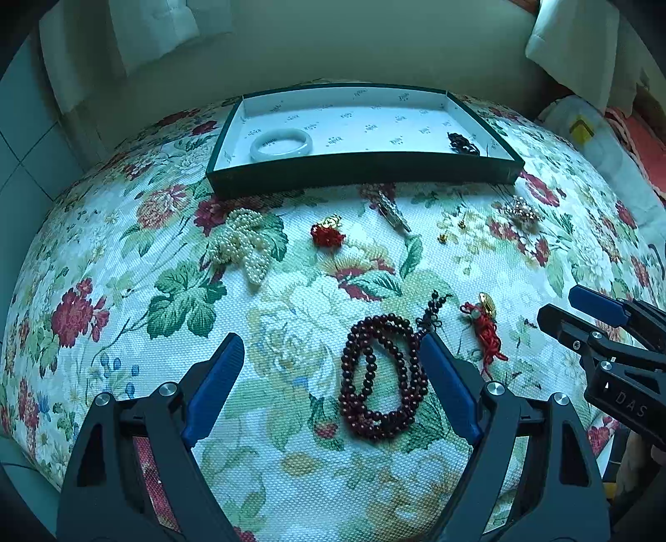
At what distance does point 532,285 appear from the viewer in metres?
0.170

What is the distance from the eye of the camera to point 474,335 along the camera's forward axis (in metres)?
0.151

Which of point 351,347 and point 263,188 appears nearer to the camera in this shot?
point 351,347

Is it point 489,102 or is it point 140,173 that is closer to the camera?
point 140,173

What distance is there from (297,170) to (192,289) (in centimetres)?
12.9

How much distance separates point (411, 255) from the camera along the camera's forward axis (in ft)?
0.611

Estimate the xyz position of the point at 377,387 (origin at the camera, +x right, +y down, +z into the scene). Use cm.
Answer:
(2.6, 6.9, 13.6)

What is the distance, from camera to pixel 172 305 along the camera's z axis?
0.164 metres

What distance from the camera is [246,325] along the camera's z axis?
0.517 feet

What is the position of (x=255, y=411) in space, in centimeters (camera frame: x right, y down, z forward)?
(-4.5, 8.2, 12.8)

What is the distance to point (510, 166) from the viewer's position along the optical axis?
214 mm

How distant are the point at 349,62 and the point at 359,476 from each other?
0.683 metres

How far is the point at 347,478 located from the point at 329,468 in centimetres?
1.2

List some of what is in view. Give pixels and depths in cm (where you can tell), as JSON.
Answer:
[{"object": "pale bangle", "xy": [281, 144]}, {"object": "silver brooch", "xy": [393, 215], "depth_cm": 19.7}, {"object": "small red tassel charm", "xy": [329, 234], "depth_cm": 18.5}, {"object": "green tray", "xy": [362, 169], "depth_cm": 21.3}, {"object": "dark red bead bracelet", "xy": [383, 375]}]

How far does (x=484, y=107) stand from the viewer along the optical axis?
0.440 metres

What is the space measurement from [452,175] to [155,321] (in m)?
0.296

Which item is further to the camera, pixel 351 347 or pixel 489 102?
pixel 489 102

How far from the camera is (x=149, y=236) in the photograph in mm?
201
